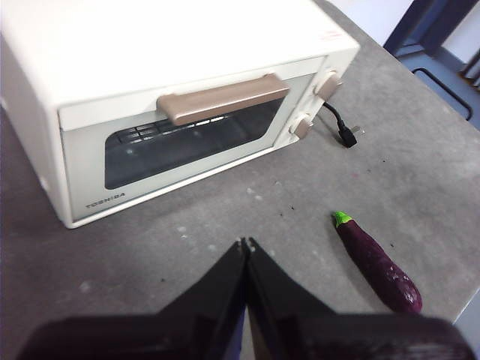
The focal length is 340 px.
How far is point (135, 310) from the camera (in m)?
0.36
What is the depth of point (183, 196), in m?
0.46
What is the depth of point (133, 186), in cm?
37.3
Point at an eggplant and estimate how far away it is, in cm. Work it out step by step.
Pixel: (387, 279)
Endpoints: (363, 274), (386, 254)
Apparent span = √((386 - 363)² + (274 - 254)²) = 30 px
Real span ≈ 4.1 cm
Depth = focal length · real span / apparent span = 340 · 4.1 / 30 = 46.5 cm
